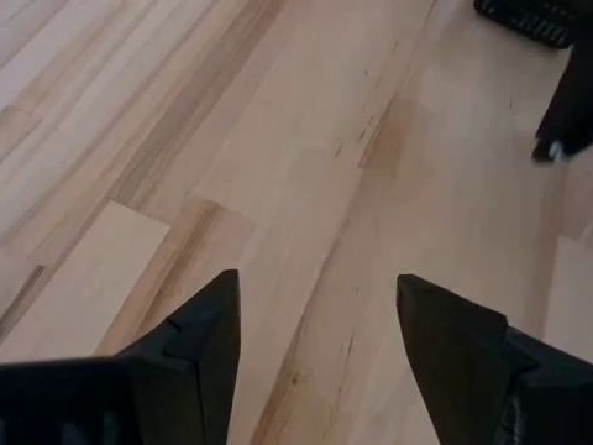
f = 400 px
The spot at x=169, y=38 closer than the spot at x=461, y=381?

No.

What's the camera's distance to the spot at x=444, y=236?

The image puts the spot at x=444, y=236 at a depth of 26 cm.

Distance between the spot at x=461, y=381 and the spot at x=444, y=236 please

The distance of the spot at x=461, y=381 from the spot at x=444, y=236 is about 19 cm.

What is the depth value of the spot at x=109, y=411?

The depth at the spot at x=109, y=411 is 4 cm.

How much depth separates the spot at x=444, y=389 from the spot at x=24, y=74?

Along the optical axis, the spot at x=24, y=74 is offset behind the spot at x=444, y=389 by 19 cm.

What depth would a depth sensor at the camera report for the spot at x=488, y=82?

Measured from the camera, the spot at x=488, y=82 is 32 cm away.

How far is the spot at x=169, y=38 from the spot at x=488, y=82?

The actual distance between the spot at x=169, y=38 and the spot at x=488, y=82 is close to 25 cm.

